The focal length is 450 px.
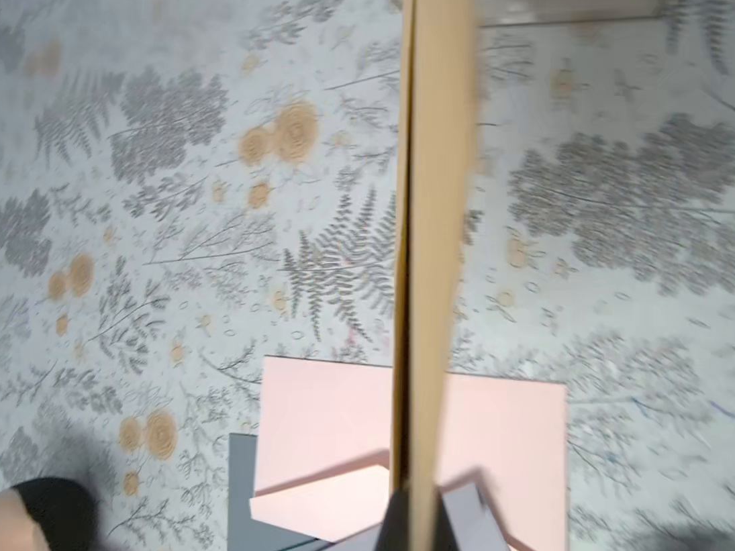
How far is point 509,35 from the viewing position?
0.270 m

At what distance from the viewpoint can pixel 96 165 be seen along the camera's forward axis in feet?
1.574

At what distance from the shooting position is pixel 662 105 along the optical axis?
0.738 feet

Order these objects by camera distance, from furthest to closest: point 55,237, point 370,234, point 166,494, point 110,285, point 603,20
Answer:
point 55,237 → point 110,285 → point 166,494 → point 370,234 → point 603,20

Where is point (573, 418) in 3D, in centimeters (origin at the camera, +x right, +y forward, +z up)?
(11.6, 24.4, -7.4)

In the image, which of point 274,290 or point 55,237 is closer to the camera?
point 274,290

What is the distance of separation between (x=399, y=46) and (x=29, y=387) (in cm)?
50.0

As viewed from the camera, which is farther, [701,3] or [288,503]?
[288,503]

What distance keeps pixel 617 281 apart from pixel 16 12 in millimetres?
720

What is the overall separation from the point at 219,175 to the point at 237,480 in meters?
0.229

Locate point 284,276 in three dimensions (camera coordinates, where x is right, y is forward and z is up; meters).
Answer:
(-0.061, 0.353, 0.000)

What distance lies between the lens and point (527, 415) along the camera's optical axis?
25.5cm

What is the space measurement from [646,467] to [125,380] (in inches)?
16.60

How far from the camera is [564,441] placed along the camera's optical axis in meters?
0.245

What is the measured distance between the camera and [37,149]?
0.537m

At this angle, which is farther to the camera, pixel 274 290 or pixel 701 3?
pixel 274 290

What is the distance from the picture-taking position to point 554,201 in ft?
0.829

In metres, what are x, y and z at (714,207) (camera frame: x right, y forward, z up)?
(0.178, 0.212, 0.033)

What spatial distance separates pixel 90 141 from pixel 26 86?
0.151 metres

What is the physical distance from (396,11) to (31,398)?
512mm

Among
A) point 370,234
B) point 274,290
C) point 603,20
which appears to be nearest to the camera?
point 603,20

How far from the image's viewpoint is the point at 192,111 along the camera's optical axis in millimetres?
413

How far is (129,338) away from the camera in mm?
440
